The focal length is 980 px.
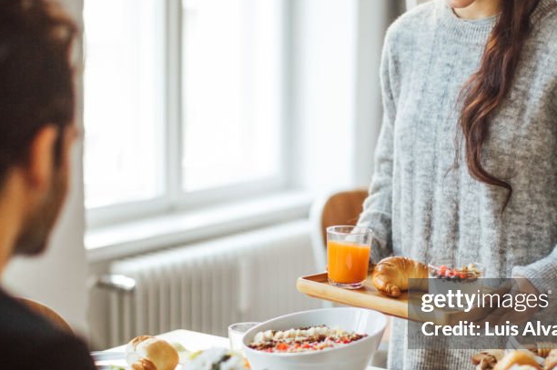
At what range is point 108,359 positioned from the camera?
143 cm

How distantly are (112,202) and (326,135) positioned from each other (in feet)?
2.68

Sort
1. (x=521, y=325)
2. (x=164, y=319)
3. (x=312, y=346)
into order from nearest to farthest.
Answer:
(x=312, y=346), (x=521, y=325), (x=164, y=319)

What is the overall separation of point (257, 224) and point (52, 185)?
2.18m

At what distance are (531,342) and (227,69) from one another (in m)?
1.80

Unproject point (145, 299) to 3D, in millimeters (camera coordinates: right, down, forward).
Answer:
(-333, 287, 2444)

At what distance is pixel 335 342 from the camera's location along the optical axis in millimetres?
1243

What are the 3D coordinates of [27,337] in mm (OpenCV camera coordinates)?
(-182, 111, 713)

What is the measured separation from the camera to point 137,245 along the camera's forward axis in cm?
251

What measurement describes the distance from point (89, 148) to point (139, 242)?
27cm

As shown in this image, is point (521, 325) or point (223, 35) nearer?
point (521, 325)

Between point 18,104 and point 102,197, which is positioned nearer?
point 18,104

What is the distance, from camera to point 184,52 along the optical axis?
289 cm

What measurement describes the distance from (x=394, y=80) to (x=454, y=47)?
15 centimetres

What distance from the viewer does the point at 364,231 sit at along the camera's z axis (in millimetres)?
1490

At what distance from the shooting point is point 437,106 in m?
1.66

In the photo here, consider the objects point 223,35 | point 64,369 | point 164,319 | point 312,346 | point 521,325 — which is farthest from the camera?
point 223,35

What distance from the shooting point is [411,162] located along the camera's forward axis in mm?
1686

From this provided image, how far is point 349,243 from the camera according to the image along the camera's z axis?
1482 millimetres

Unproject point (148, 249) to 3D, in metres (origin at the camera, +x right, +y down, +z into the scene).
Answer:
(-0.34, 0.17, 2.56)

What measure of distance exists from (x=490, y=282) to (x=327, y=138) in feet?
5.54

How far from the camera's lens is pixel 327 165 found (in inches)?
124

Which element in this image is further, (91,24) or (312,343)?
(91,24)
